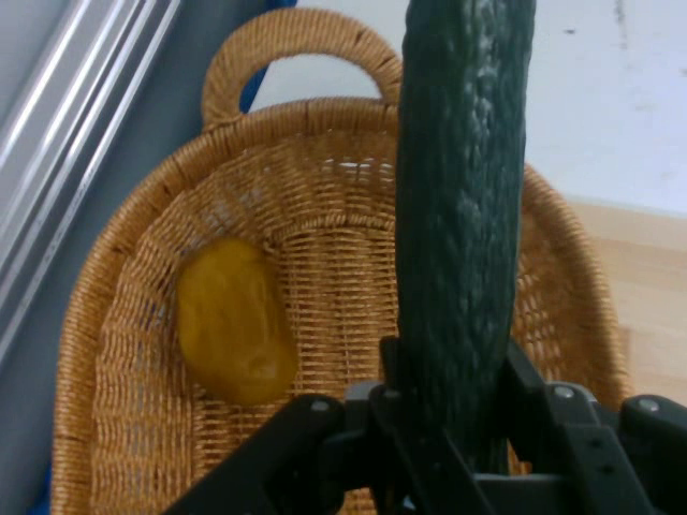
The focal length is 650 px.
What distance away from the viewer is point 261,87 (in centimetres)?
41.3

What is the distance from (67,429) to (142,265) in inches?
3.63

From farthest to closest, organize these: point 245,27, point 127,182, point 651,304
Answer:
1. point 127,182
2. point 651,304
3. point 245,27

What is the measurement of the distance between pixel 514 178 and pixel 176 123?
21.11 inches

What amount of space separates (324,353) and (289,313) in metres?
0.031

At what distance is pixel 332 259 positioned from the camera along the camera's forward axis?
38.5 cm

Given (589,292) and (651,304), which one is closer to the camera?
(589,292)

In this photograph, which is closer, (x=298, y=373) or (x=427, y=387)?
(x=427, y=387)

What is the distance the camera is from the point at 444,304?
0.149 m

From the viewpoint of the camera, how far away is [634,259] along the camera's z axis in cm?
37.3

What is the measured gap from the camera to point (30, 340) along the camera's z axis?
55.0 cm

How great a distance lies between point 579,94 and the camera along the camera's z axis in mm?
406

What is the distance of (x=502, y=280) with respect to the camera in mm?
151

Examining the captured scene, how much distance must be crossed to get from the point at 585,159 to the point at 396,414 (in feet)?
1.033

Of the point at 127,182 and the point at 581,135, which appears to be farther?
the point at 127,182

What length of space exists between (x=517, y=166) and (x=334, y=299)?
238mm

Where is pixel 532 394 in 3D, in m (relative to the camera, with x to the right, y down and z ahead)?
(0.041, 0.030, 0.141)

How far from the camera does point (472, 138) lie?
0.142m

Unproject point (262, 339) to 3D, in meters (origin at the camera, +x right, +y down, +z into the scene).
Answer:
(-0.041, 0.042, 0.329)

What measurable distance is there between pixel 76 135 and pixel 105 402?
26.8cm

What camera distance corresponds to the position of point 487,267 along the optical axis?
0.486 feet

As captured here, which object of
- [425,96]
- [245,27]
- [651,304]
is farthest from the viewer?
[651,304]

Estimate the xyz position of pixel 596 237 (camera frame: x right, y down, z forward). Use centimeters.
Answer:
(14.6, -1.1, 37.9)
